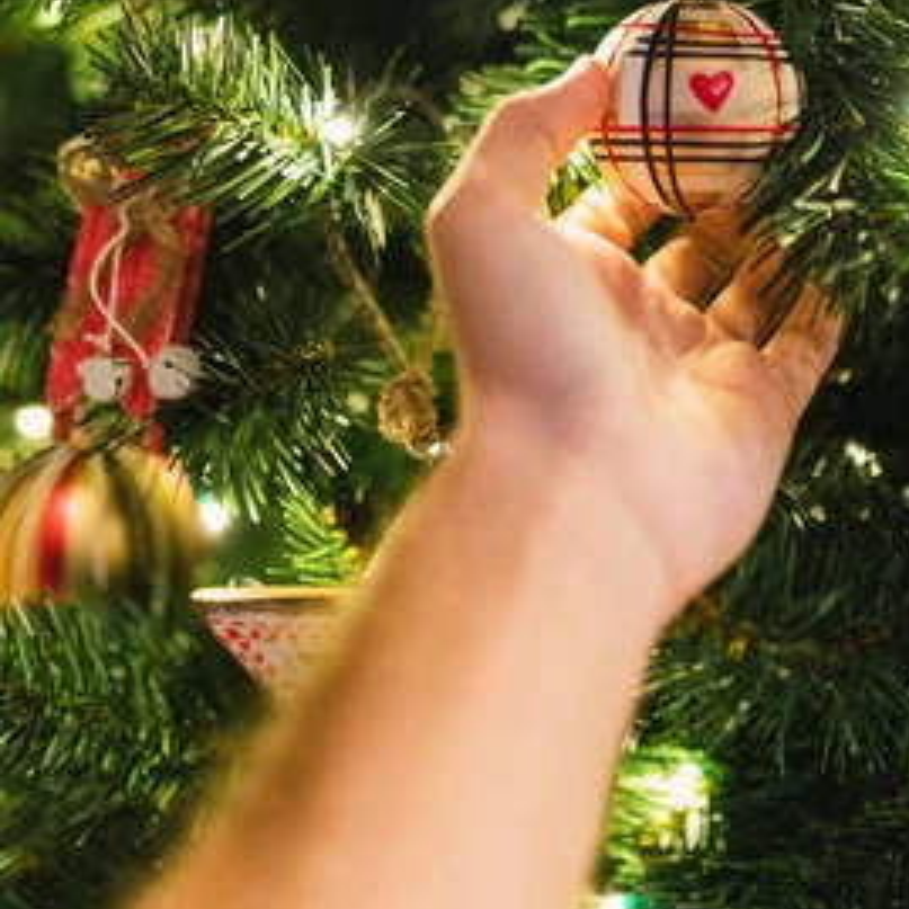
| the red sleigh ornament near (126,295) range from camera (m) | 0.949 |
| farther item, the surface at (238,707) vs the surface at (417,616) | surface at (238,707) |
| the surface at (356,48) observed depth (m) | 0.997 |
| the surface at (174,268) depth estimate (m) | 0.950 |
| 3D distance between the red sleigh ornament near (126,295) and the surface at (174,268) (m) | 0.016 |
